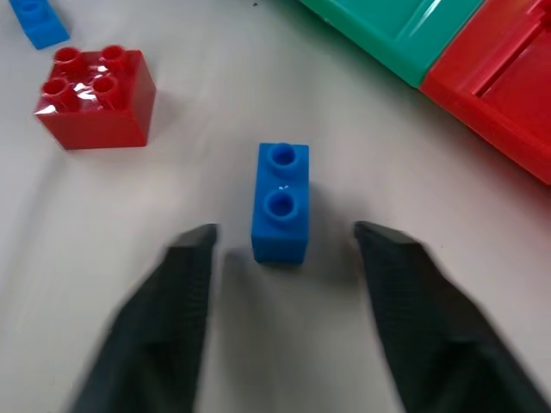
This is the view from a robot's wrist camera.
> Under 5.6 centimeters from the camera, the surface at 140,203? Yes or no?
No
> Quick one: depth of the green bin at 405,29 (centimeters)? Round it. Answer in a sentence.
The green bin at 405,29 has a depth from the camera of 12 centimeters.
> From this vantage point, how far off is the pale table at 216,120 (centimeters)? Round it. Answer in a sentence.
The pale table at 216,120 is at a depth of 14 centimeters.
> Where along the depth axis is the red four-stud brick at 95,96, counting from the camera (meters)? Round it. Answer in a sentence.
In this image, the depth of the red four-stud brick at 95,96 is roughly 0.12 meters.
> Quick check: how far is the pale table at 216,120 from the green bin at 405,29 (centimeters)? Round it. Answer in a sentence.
A straight line from the pale table at 216,120 to the green bin at 405,29 would be 8 centimeters long.
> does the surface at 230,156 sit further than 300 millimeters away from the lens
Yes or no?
No
